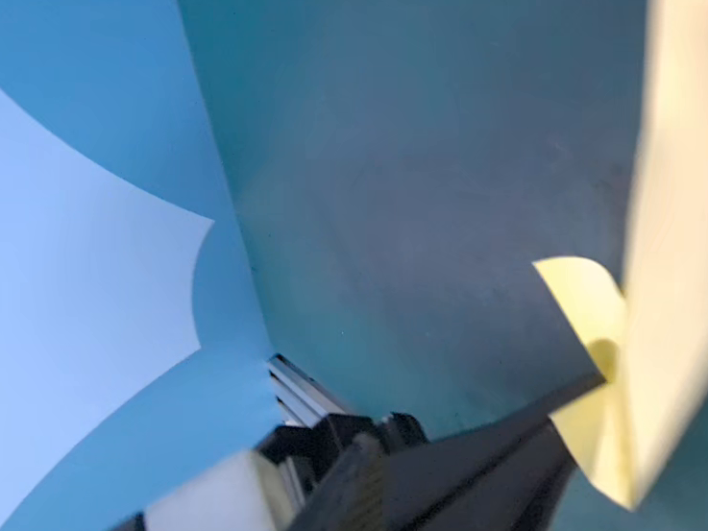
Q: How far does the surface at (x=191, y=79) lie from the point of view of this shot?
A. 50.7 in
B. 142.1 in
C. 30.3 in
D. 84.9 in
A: C
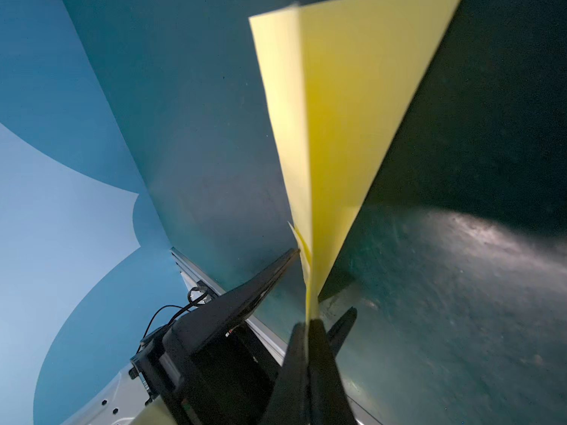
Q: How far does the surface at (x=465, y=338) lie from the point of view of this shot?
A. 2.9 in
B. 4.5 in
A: B
